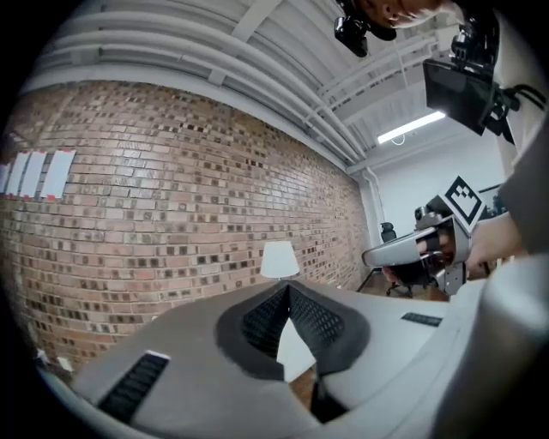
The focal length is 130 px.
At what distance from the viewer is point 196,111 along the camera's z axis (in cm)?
73.4

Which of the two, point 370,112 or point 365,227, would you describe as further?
point 365,227

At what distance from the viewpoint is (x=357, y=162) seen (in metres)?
2.25

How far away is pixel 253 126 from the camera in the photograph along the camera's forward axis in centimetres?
108.3

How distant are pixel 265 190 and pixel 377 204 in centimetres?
247.6

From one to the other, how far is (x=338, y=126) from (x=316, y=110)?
42.3 cm

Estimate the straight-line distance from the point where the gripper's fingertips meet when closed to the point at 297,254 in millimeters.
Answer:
1035

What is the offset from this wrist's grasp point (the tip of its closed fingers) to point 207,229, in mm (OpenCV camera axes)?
(-433, 25, 585)

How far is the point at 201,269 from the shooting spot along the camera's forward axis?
2.052 ft

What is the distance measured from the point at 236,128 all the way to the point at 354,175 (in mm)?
2546

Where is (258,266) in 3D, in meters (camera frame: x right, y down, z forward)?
(-0.147, 0.348, 0.852)

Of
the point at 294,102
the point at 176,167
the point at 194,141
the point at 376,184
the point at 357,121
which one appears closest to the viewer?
the point at 176,167

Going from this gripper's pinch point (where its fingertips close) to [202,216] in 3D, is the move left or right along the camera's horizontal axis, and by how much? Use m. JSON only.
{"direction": "left", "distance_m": 0.463}

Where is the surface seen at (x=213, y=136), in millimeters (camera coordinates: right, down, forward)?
(-496, -589, 810)

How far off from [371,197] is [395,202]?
59.2 cm

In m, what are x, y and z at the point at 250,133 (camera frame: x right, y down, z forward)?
(-0.271, -0.749, 1.040)

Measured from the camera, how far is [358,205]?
2.45 metres

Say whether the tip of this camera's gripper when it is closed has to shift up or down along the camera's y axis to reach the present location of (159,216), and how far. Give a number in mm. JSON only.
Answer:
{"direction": "up", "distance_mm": 50}

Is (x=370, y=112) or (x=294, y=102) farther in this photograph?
(x=370, y=112)

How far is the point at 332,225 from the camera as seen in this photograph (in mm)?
1567

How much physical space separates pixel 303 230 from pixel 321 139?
1.62 meters

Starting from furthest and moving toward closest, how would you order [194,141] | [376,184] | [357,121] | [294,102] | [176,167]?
1. [376,184]
2. [357,121]
3. [294,102]
4. [194,141]
5. [176,167]

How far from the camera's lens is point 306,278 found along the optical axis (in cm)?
110.1

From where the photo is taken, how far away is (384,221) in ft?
7.14

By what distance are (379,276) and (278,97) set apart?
3.38 metres

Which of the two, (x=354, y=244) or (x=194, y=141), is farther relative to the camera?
(x=354, y=244)

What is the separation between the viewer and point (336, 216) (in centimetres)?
169.0
